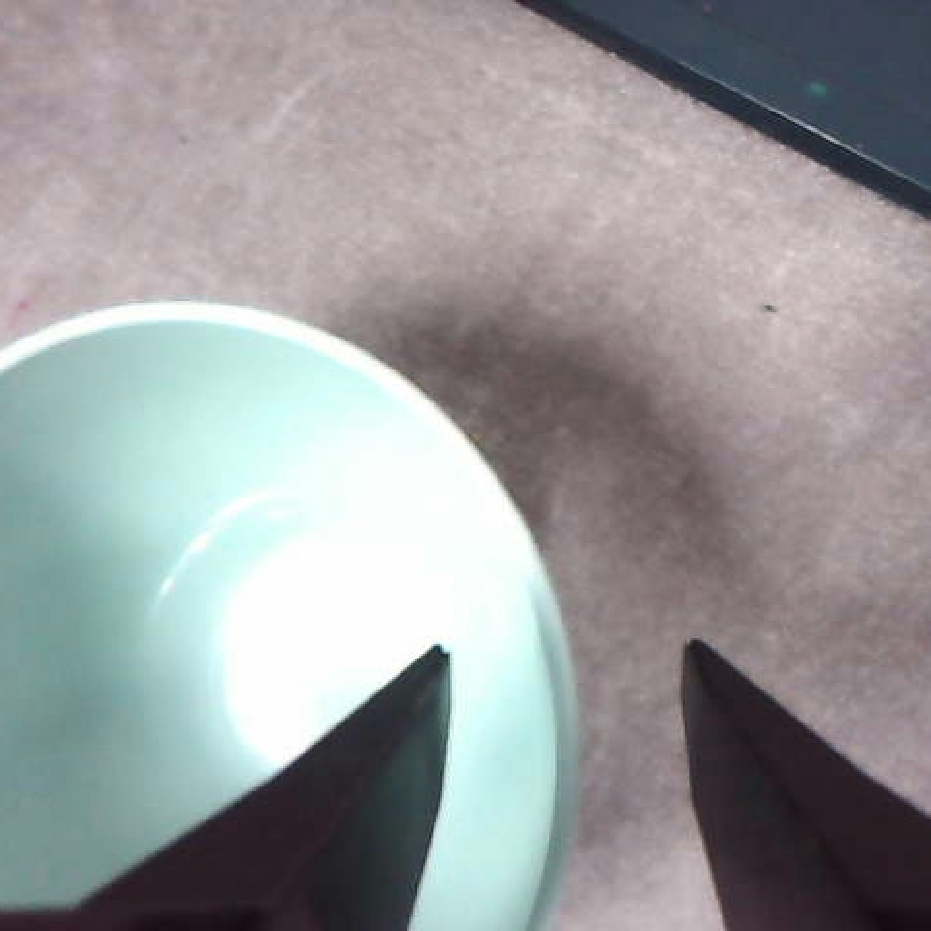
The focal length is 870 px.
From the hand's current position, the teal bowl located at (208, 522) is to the left.
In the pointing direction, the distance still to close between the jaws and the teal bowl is 0.049 m.
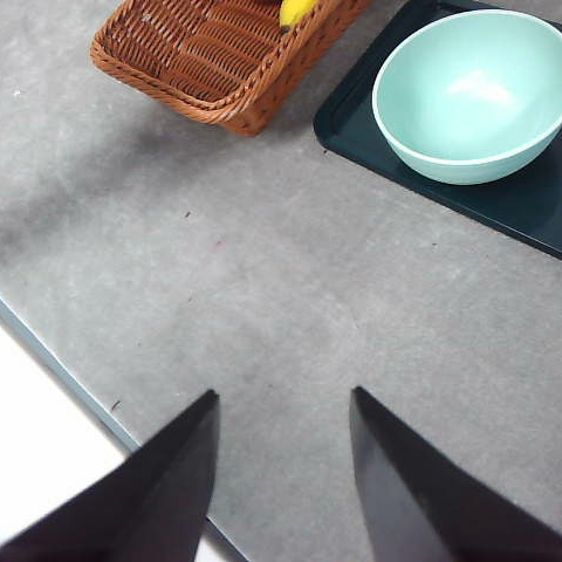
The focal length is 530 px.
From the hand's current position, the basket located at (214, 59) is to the left.
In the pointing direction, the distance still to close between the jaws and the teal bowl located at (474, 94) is 0.303 m.
